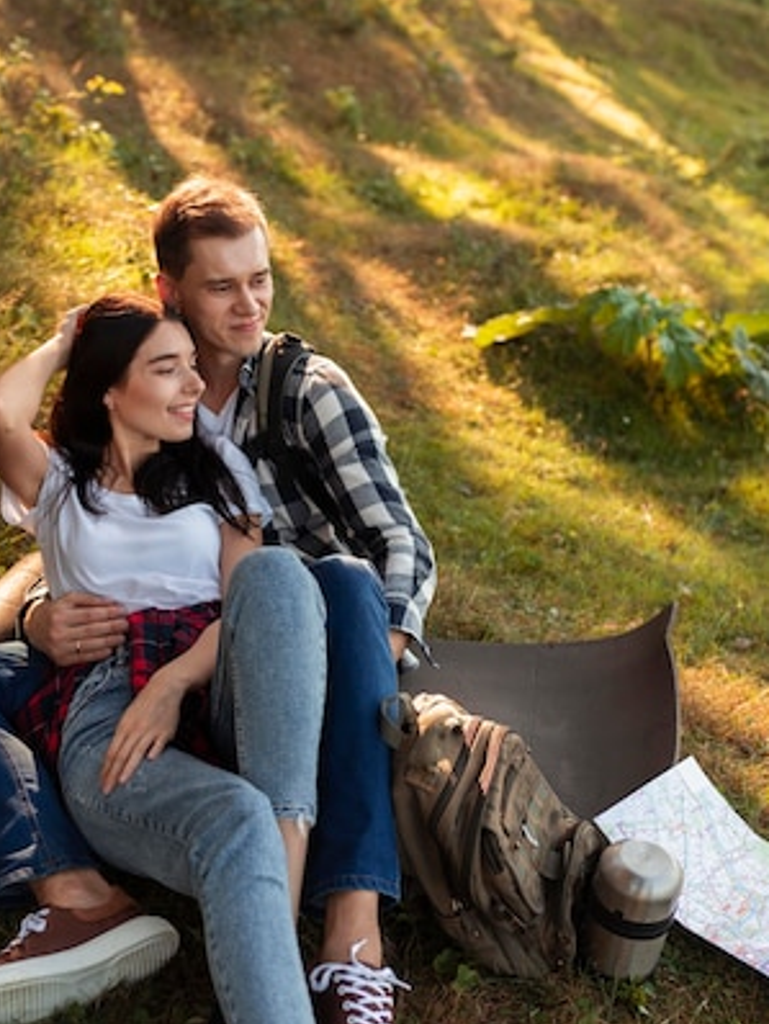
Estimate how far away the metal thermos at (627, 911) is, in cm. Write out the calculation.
Edge pixels: (648, 842), (609, 980)
Physical size parallel to the image plane ~ 29.8 cm
Size in the image = sqrt((648 - 609)**2 + (980 - 842)**2) = 143 px
Focal length ~ 1470 px
Distance = focal length * physical size / size in the image = 1470 * 29.8 / 143 = 306.3 cm
